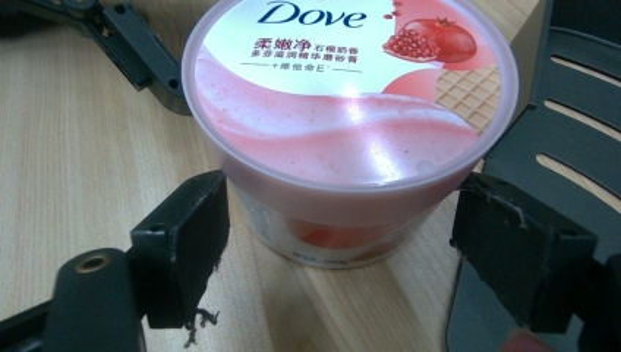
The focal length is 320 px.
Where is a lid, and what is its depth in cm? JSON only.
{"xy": [352, 93], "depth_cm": 7.5}
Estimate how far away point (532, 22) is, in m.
0.166
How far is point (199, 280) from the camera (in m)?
0.074
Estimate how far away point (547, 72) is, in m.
0.187
